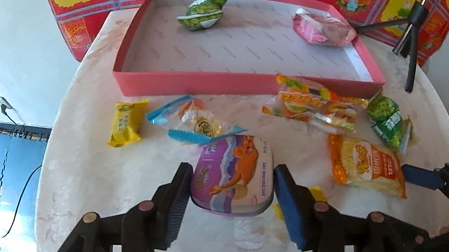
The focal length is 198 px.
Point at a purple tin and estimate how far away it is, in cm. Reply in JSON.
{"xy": [233, 173], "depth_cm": 10.8}
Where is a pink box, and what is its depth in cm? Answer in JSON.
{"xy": [245, 85], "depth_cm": 16.4}
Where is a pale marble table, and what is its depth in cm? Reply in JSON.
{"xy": [88, 181], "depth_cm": 11.9}
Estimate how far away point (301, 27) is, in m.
0.228
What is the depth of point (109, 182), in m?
0.123
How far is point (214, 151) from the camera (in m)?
0.116
